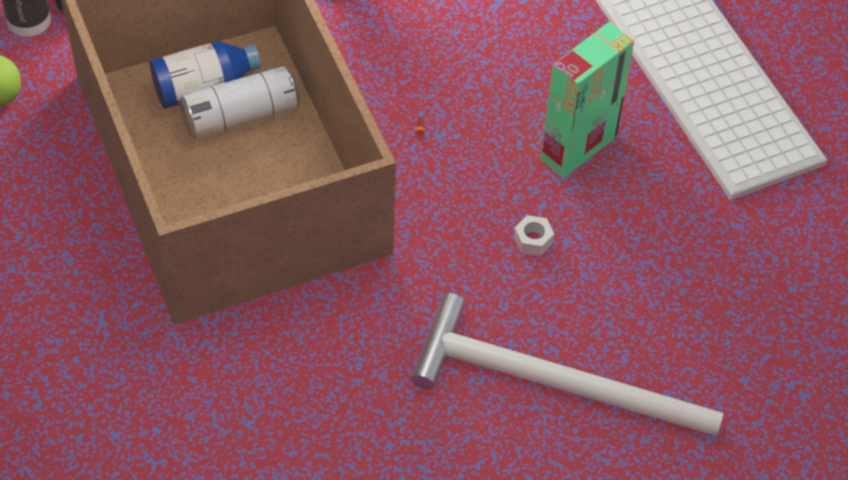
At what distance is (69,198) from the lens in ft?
6.805

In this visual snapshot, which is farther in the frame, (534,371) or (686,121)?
(686,121)

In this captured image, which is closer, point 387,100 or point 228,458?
point 228,458

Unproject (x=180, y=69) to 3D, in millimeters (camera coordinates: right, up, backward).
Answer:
(-285, 200, -2110)

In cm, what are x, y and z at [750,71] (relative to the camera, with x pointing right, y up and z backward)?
(39.7, 20.5, -219.1)

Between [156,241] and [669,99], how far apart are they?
0.662 metres

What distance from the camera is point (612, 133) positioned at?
2132 mm

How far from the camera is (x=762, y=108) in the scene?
84.95 inches

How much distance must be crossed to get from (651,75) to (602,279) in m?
0.301

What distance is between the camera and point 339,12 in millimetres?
2250

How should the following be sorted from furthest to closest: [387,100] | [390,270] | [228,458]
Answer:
1. [387,100]
2. [390,270]
3. [228,458]

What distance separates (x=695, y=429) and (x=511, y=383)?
7.96 inches

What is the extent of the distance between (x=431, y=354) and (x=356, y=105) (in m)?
0.281

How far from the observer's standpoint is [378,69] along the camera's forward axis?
2.198 meters

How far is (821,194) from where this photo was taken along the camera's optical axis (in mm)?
2107

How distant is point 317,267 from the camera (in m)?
2.002

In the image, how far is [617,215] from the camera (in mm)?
2082
